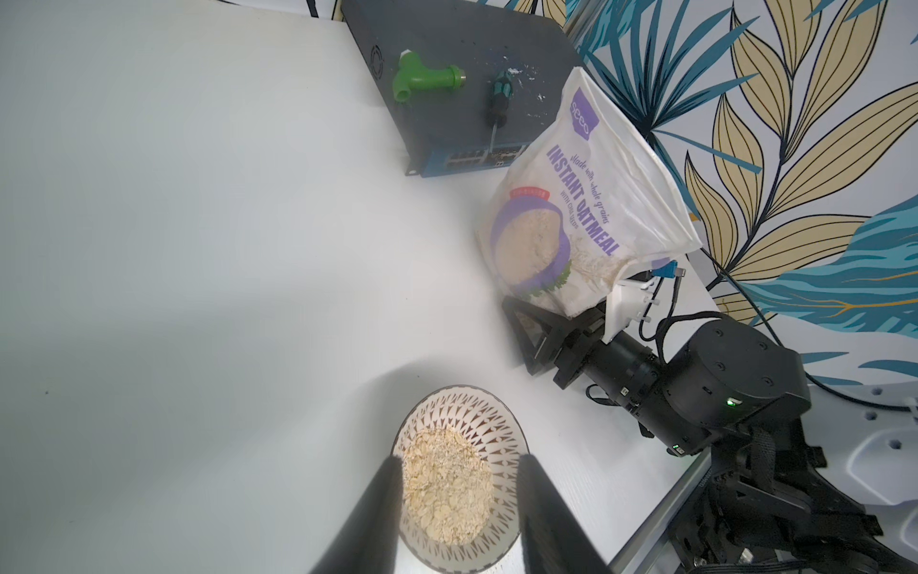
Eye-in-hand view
**The small round white lattice-patterned bowl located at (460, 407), the bag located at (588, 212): which is nearer to the fingertips?**
My pick is the small round white lattice-patterned bowl.

